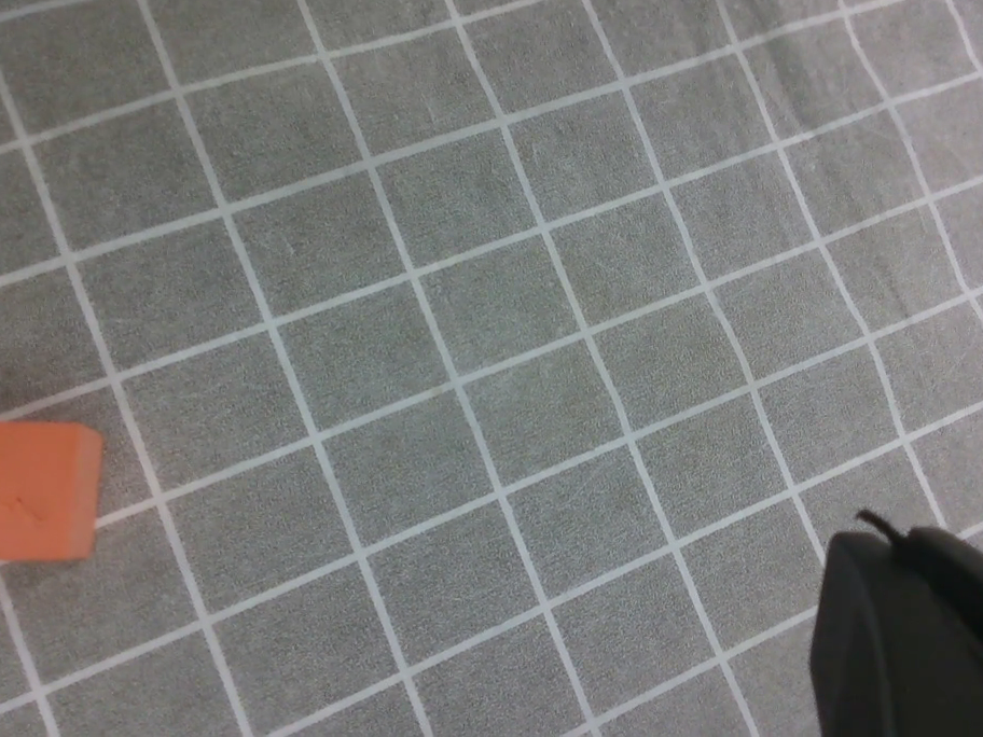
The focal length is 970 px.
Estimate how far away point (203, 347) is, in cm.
30.3
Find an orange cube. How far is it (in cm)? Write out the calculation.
Location: (14, 469)
Endpoints: (9, 559), (15, 421)
Span in the image = sqrt((15 - 9)^2 + (559 - 421)^2) = 138 px
Actual span: about 3.6 cm
Depth = focal length * actual span / span in the image = 970 * 3.6 / 138 = 25.3 cm
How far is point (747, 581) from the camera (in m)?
0.330
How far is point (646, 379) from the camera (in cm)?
33.3
